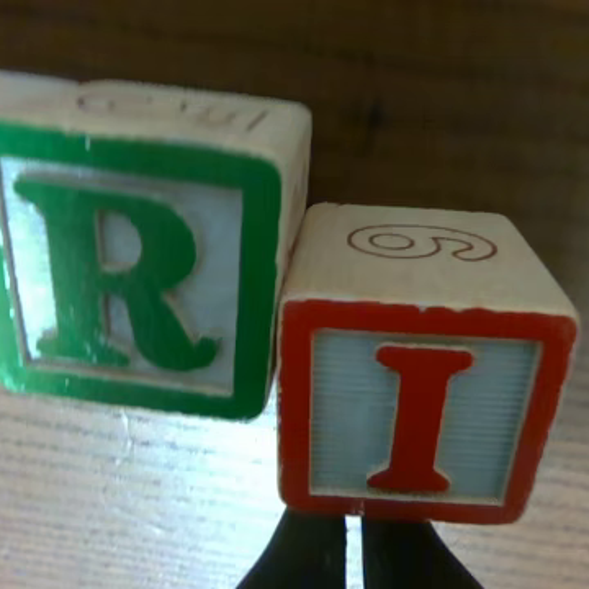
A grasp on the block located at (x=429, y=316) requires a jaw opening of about 2.9 cm.
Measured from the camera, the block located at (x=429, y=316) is 5.1 cm away.
